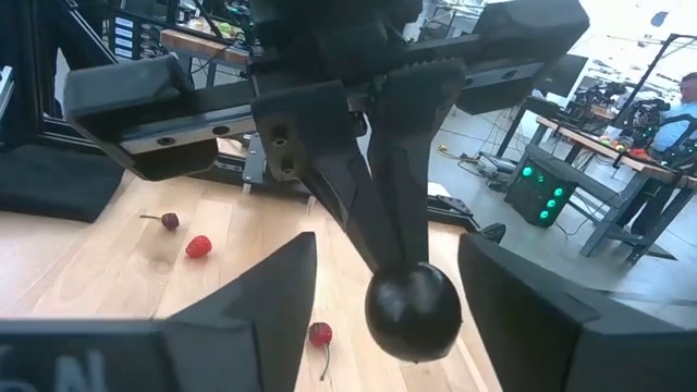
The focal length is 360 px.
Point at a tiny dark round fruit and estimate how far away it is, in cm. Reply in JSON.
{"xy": [412, 299], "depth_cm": 8.6}
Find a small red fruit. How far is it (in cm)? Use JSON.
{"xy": [199, 246], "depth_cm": 40.1}
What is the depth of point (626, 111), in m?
3.113
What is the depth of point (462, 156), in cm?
437.5
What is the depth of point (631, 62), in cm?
343.1
